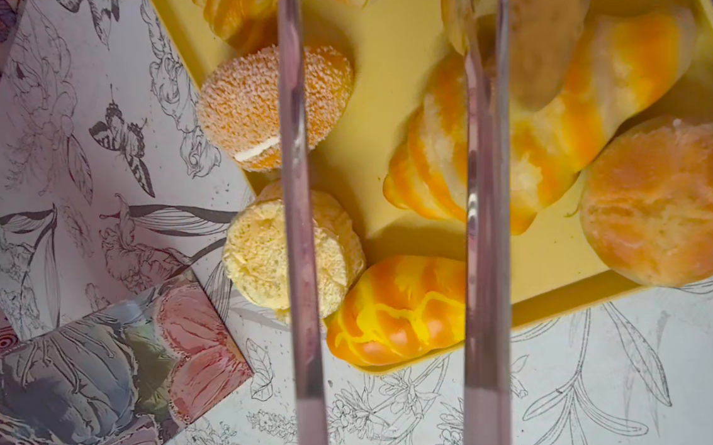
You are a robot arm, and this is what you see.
Operator: Please give distance of pixel [198, 346] from the round bun seen at [676, 201].
Robot: 368 millimetres
Operator: depth from camera for the round bun seen at [676, 201]
Robot: 147 millimetres
Operator: Between pixel [19, 8] and pixel [143, 8], what's closest to the camera?
Robot: Pixel [143, 8]
Operator: Say the depth of pixel [198, 346].
Robot: 387 millimetres
